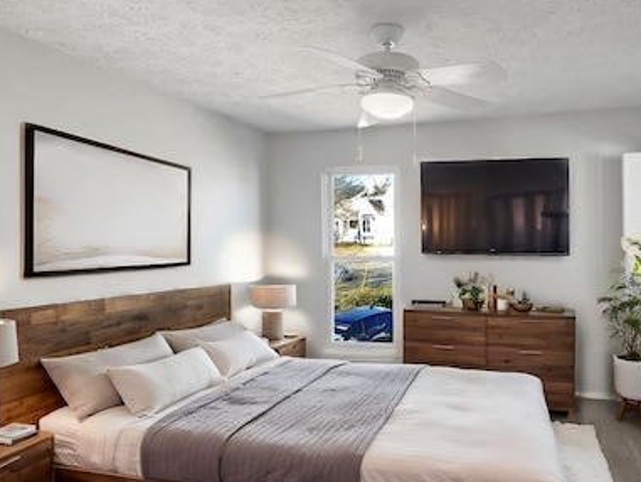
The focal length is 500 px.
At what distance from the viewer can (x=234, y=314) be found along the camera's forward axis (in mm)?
4920

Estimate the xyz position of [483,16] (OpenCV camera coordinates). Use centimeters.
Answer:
(84, -116, 245)

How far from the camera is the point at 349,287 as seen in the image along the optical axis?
5.42m

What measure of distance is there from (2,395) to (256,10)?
2385 mm

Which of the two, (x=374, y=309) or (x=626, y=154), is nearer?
(x=626, y=154)

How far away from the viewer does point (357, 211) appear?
212 inches

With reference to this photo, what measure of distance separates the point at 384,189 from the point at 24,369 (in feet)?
11.0

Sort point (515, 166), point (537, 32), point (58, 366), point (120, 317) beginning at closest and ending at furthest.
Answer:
point (537, 32), point (58, 366), point (120, 317), point (515, 166)

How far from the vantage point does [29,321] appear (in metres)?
3.10

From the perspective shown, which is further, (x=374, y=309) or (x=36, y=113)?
(x=374, y=309)

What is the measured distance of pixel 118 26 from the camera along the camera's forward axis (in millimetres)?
2905

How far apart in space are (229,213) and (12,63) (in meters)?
2.21

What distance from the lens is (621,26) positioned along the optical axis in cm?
248

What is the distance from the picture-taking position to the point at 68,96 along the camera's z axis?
11.1 feet

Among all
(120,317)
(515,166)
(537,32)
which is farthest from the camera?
(515,166)

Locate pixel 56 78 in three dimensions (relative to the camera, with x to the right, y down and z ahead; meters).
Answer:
(-1.54, -0.98, 3.31)

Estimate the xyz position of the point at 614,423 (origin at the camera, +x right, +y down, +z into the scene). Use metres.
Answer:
(2.34, 1.46, 3.68)

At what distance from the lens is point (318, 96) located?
4076 mm

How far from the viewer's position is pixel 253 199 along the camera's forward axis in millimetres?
5378

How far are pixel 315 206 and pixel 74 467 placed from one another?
326 cm

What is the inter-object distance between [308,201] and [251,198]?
594 millimetres

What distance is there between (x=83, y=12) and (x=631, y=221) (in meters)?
4.09

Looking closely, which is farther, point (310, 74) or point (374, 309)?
point (374, 309)
